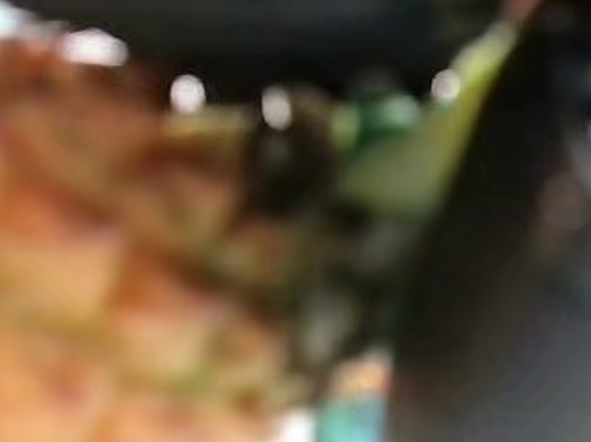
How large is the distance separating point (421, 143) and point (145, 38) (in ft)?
0.135

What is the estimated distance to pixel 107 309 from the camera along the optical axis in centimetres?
7.5

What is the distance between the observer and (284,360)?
0.276 feet

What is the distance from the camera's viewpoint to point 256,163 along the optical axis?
0.285 ft

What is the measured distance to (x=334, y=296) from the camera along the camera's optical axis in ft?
0.276

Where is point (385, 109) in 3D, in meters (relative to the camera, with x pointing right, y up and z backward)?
(0.015, 0.018, -0.092)

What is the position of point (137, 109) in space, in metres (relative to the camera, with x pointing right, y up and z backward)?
(-0.021, 0.015, -0.082)

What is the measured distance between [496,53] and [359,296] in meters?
0.040

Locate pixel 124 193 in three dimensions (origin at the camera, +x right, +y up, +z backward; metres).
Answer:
(-0.022, 0.003, -0.079)

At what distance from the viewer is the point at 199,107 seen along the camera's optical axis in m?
0.087

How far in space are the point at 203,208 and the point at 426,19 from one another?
0.039 m

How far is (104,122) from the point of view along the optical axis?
3.16 inches

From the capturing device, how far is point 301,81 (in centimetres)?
7.9

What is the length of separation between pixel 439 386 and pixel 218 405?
0.035 m

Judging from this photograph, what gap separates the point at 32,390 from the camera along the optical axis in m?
0.075

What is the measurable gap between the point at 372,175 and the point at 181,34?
36 millimetres

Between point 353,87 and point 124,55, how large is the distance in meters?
0.030

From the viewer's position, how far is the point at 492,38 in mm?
63
